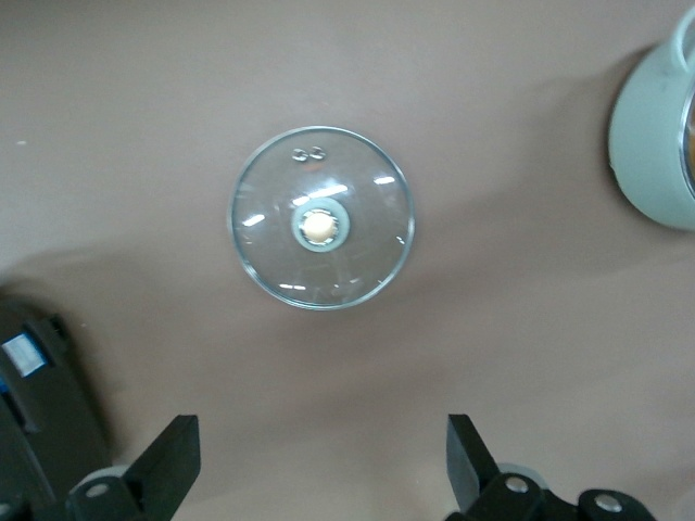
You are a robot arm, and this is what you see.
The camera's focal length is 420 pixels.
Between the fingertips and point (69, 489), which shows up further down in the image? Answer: Point (69, 489) is further down in the image.
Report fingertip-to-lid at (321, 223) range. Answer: About 35.3 cm from the lid at (321, 223).
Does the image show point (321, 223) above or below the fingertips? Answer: Point (321, 223) appears above the fingertips in the image.
